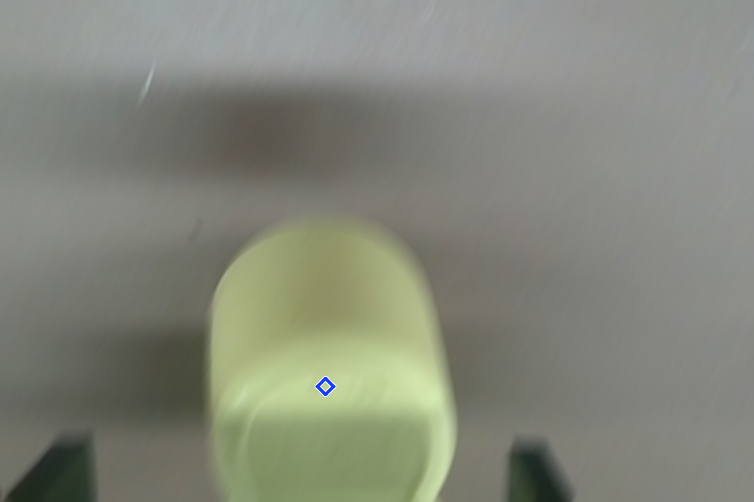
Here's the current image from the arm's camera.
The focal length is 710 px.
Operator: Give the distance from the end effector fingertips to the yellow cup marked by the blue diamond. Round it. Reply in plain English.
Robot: From the fingertips, the distance to the yellow cup marked by the blue diamond comes to 0.02 m.
